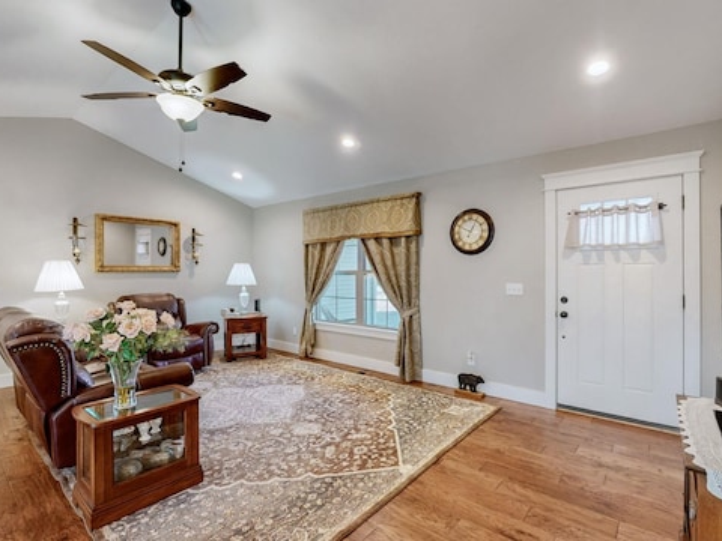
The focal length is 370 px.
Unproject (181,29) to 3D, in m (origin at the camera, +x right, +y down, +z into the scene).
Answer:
(-1.27, -1.71, 2.61)

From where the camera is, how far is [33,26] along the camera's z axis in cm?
273

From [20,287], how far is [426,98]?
500 cm

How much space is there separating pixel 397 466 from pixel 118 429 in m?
1.67

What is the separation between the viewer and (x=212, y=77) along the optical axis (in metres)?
2.33

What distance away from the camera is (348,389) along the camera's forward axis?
157 inches

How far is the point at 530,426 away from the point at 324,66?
342 centimetres

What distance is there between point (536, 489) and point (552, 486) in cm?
12

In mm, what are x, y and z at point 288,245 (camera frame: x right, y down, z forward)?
(-1175, -398, 5931)

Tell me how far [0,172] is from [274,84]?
11.5 feet

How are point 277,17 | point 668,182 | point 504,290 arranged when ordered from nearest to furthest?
point 277,17 < point 668,182 < point 504,290

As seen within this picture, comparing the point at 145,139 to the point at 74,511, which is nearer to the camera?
the point at 74,511

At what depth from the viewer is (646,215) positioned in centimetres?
306

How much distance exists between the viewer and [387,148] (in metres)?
3.95

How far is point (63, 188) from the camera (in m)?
4.61

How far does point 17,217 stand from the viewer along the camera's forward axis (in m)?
4.32

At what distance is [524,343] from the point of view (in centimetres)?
367

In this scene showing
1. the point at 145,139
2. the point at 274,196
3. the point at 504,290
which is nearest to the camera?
the point at 504,290

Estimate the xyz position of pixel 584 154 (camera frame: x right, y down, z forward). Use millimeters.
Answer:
(2043, -1066, 3351)

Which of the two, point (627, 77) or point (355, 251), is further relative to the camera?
point (355, 251)

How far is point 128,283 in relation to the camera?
5.18m

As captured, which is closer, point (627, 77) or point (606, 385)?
point (627, 77)

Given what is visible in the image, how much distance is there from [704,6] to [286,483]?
11.9ft
